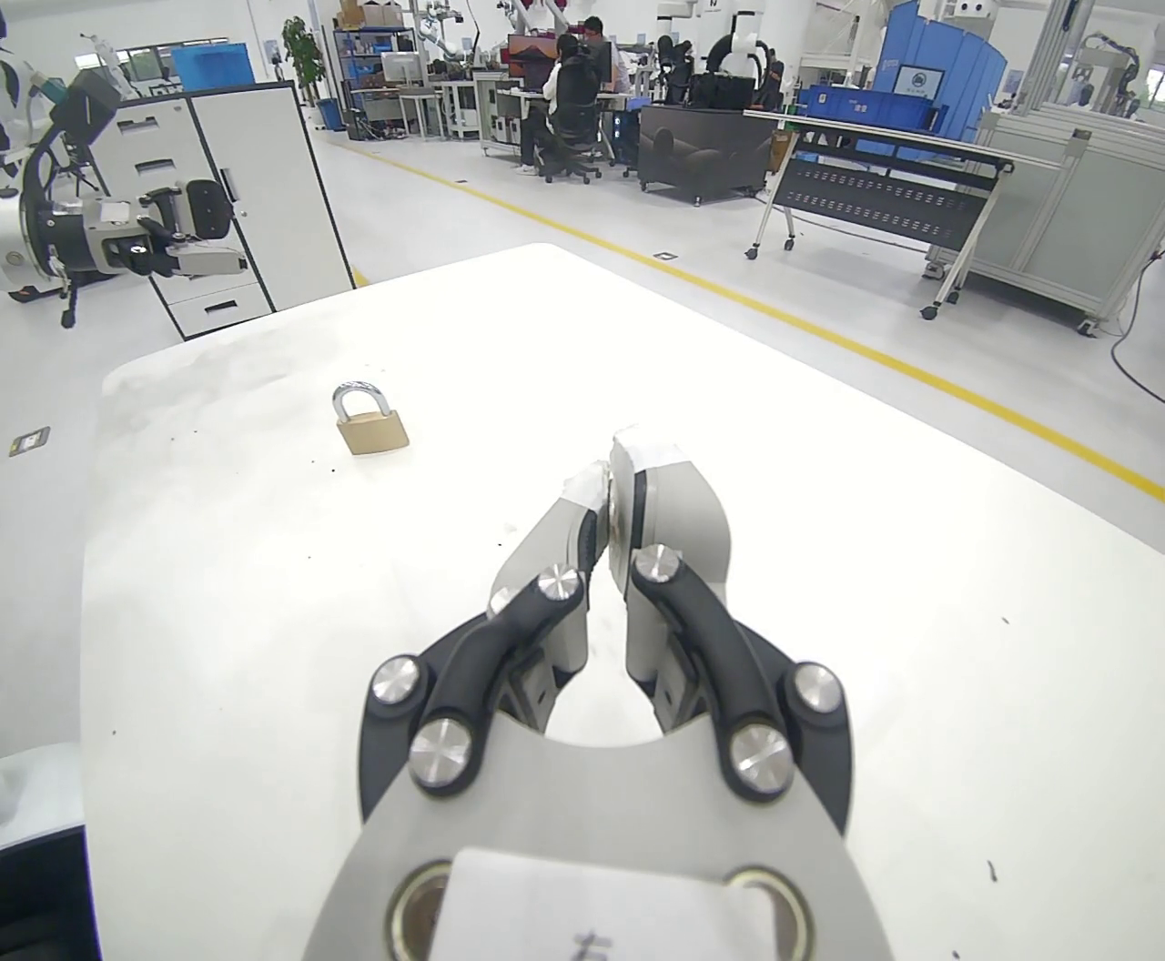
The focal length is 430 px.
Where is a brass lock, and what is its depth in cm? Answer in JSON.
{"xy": [378, 431], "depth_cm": 33.5}
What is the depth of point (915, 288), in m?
2.49
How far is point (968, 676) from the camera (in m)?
0.21
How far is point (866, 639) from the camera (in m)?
0.23
